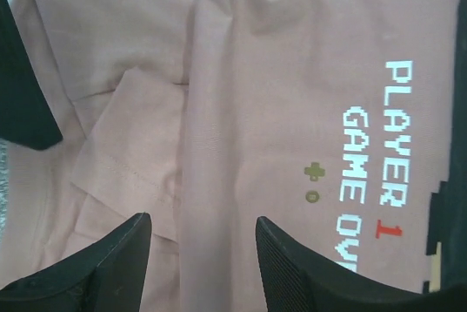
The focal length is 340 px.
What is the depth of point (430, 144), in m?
0.18
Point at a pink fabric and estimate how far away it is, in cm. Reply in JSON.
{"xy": [197, 108], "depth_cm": 19.0}
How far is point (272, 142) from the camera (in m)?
0.20
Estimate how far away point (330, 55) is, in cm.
19.1
